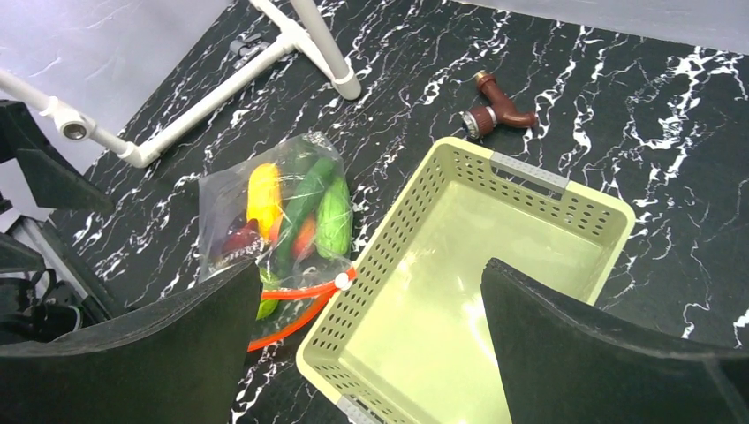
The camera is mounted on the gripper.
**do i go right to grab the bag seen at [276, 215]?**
No

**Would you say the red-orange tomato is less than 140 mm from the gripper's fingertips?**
No

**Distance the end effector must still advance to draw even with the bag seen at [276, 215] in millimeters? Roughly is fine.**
243

